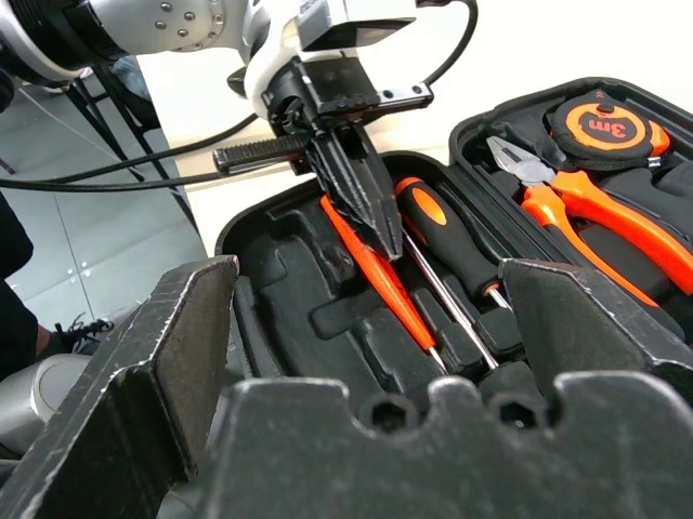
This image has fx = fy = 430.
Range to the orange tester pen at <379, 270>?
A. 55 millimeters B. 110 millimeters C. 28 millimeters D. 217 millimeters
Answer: D
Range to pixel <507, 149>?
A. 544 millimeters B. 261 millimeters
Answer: B
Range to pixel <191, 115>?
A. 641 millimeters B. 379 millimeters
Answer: B
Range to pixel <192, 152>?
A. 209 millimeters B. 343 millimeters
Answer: B
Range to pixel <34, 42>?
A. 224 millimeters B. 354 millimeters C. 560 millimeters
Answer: A
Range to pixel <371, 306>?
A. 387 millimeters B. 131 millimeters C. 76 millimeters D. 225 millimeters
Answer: D
